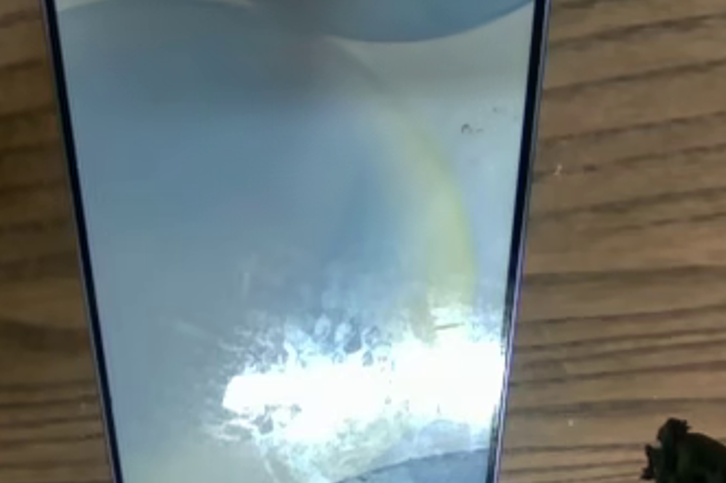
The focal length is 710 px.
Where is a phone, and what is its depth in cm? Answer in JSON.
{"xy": [302, 210], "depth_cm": 11.9}
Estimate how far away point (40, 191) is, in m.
0.12
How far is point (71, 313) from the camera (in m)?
0.13
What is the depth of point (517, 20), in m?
0.11
